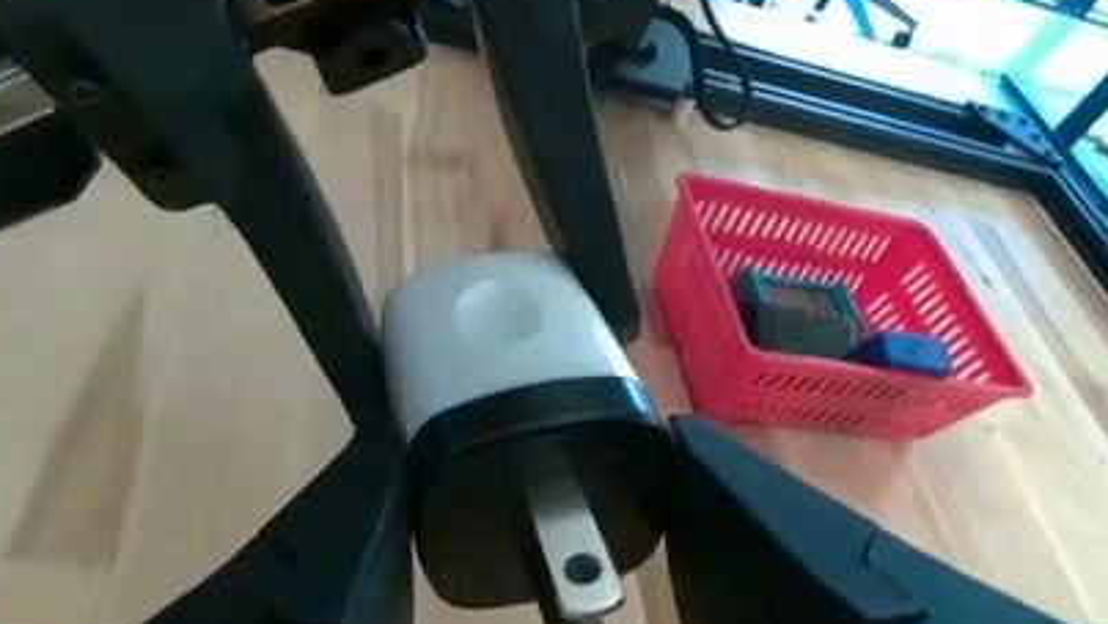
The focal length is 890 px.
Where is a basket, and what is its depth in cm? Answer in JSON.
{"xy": [740, 226], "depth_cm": 44.6}
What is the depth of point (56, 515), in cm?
27.9
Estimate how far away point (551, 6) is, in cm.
12.7
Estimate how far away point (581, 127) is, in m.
0.123
